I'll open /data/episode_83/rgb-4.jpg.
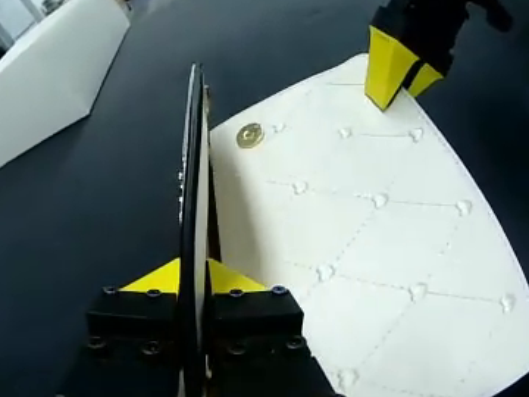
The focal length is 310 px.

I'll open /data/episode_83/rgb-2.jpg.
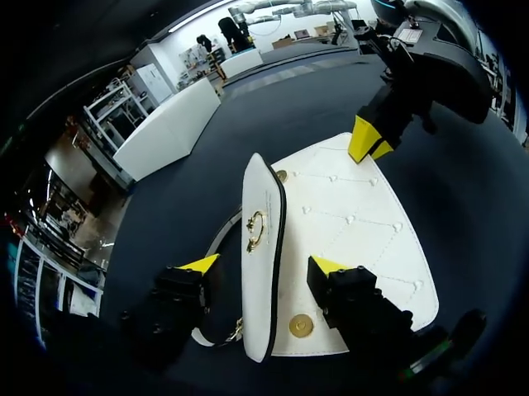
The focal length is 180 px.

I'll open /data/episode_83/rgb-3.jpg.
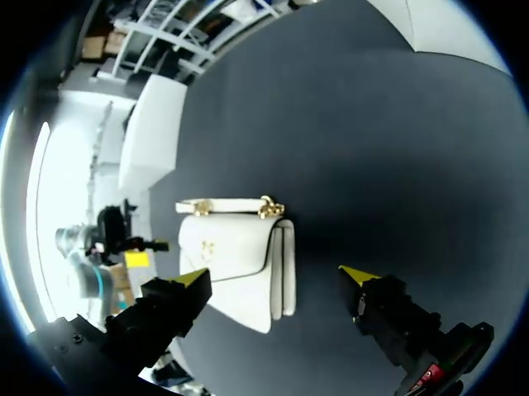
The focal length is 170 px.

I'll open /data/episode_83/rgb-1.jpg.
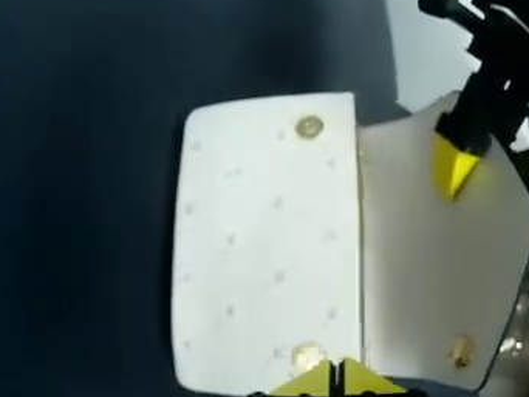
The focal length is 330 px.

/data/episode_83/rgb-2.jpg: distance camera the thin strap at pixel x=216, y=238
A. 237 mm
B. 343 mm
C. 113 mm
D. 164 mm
A
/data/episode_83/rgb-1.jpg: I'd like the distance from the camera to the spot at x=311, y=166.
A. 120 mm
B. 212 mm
B
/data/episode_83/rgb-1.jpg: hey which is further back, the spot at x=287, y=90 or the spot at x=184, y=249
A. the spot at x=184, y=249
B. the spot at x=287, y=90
B
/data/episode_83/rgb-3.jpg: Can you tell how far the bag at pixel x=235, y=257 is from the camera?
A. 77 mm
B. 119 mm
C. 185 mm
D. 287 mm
C
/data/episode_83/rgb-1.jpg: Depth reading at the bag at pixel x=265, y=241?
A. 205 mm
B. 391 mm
A
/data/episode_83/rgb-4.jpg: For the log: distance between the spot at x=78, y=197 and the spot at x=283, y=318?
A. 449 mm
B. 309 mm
B
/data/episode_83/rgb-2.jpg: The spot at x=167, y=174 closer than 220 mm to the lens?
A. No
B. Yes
A
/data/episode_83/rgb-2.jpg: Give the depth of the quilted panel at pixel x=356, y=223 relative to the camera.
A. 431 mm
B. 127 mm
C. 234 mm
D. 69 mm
B
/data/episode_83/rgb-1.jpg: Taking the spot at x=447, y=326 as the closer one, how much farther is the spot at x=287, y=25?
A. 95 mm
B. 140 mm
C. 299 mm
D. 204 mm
D
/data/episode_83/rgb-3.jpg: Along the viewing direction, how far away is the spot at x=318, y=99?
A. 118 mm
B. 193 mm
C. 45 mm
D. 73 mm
B
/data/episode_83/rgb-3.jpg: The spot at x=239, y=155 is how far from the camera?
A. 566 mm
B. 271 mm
B
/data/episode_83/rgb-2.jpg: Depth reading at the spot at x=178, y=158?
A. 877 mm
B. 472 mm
B
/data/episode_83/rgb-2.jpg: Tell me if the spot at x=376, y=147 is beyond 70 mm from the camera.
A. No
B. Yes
B
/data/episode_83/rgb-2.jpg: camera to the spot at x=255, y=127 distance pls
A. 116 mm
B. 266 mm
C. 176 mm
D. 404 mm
D
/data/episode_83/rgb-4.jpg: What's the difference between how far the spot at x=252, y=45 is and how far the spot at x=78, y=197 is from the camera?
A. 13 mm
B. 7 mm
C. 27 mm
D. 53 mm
D
